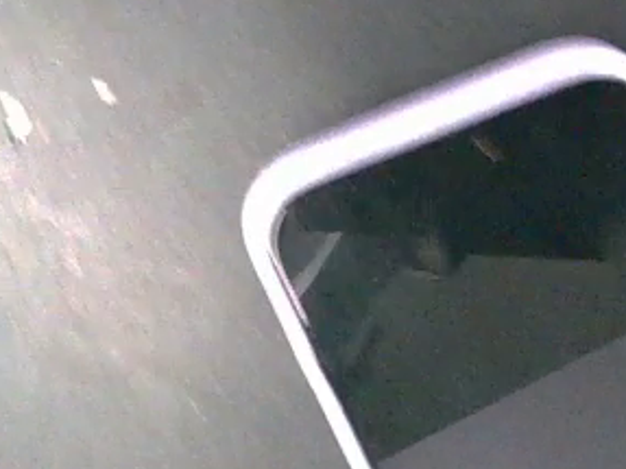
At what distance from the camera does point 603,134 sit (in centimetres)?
14.4

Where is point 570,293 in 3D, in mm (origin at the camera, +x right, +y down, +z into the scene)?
(48, 11, 158)

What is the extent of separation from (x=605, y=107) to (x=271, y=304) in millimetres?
71

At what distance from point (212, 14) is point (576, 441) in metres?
0.107

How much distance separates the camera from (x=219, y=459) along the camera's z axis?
180 millimetres

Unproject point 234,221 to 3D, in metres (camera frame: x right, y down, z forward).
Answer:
(-0.014, -0.003, 0.161)

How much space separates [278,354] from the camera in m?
0.170

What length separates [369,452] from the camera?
0.575ft

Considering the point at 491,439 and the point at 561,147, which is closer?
the point at 561,147

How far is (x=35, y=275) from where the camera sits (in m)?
0.170

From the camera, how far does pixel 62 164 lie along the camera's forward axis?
161 mm

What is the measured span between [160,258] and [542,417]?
0.080 m

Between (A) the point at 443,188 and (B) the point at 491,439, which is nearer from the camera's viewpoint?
(A) the point at 443,188

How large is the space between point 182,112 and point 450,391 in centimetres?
7.4

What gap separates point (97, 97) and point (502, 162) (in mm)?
74

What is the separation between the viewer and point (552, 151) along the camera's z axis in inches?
5.74

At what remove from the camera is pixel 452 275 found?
0.523 feet

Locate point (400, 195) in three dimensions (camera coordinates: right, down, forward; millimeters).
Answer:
(16, -7, 152)

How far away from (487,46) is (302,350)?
0.218 feet

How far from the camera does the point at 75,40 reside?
152mm
